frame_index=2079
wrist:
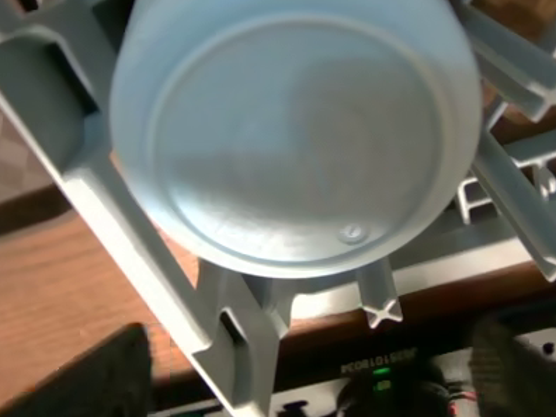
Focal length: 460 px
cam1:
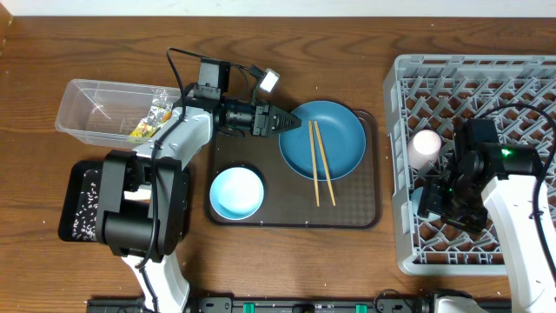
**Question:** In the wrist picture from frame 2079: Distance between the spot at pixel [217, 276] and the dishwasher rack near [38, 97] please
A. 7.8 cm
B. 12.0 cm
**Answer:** A.

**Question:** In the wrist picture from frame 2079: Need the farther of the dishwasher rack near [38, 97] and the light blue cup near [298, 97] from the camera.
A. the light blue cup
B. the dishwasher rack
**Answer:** B.

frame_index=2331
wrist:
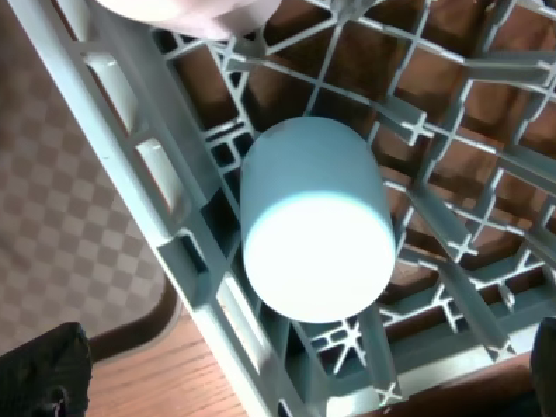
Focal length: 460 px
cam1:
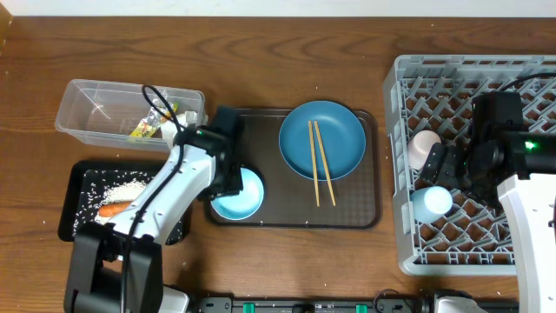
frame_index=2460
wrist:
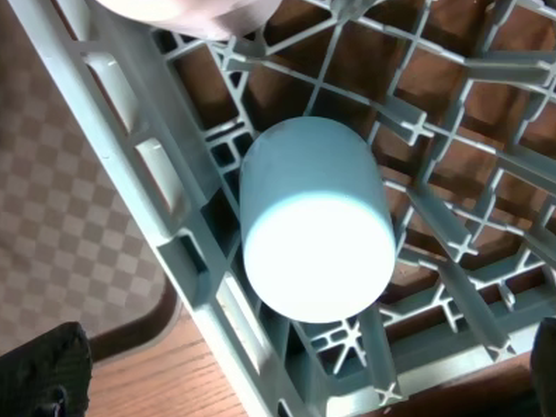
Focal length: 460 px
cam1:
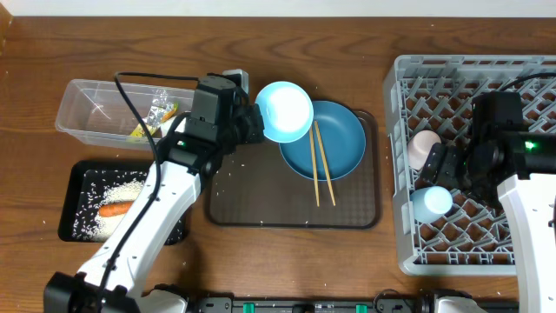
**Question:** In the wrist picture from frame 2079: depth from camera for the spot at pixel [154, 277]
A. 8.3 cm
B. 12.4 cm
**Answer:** B.

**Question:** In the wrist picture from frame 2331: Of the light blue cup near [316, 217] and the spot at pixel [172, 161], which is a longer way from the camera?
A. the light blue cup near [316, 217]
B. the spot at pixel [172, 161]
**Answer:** B.

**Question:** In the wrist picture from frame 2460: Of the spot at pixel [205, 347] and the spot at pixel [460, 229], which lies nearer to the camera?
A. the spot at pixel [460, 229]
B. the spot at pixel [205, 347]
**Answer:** A.

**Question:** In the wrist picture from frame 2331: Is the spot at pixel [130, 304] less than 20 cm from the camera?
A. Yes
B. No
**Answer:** B.

